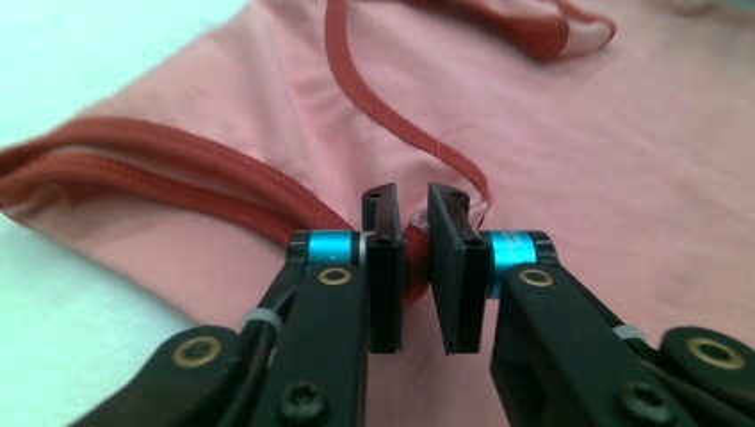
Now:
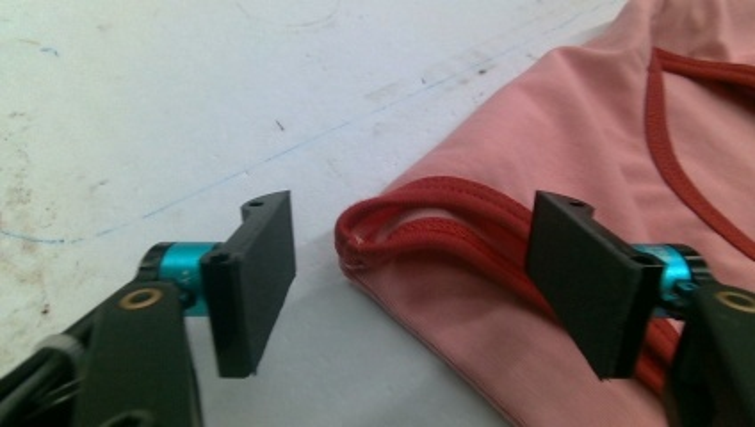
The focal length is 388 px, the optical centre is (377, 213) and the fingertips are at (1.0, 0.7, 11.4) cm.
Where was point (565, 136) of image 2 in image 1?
[241, 65]
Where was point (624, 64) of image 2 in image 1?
[304, 1]
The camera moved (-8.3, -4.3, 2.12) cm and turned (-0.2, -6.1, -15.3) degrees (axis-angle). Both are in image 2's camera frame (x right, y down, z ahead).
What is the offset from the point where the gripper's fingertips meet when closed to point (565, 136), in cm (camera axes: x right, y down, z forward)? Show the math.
In image 1: (241, 65)
Lens distortion: small
Corrected for the turn = (241, 65) rotated by (0.2, 6.1, 15.3) degrees = (328, 43)
Shift in x = 328 - 565 = -237 px
Pixels from centre = 328 - 377 = -49 px
Depth = (focal length * move right - pixels from centre * move ahead) / shift = (388 * (-8.3) - (-49) * 2.12) / (-237) = (-3220.4 - (-103.88)) / (-237) = -3116.52 / (-237) = 13.1 cm
Right of the camera = (x - centre x) * depth / focal length = (565 - 377) * 13.1 / 388 = 6.3 cm
Down from the camera = (y - centre y) * depth / focal length = (136 - 213) * 13.1 / 388 = -2.6 cm
From the fingertips = (right, down, depth) - fingertips = (6.3, -2.6, 13.1) - (1.0, 0.7, 11.4) = (5.3, -3.3, 1.7) cm
Between the fingers? no
